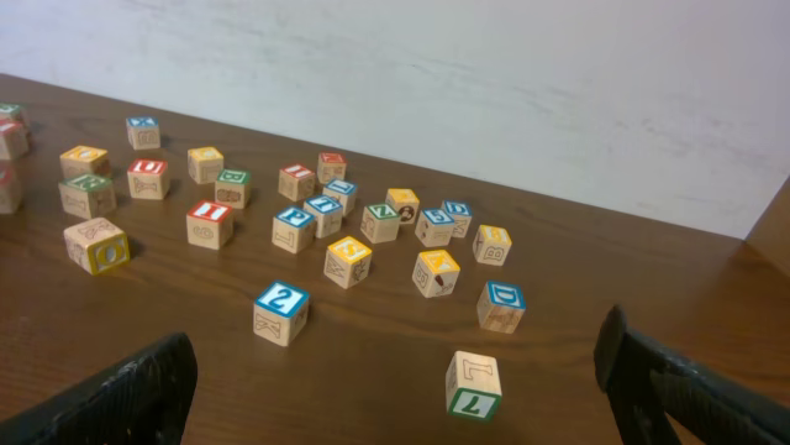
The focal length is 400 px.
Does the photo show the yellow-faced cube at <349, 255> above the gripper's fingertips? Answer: Yes.
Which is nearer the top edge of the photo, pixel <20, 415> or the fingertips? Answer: The fingertips.
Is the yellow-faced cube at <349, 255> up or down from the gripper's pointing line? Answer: Down.
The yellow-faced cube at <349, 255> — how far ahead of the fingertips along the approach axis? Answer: Approx. 233 millimetres.
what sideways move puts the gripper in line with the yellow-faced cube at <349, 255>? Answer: 37 millimetres to the left.
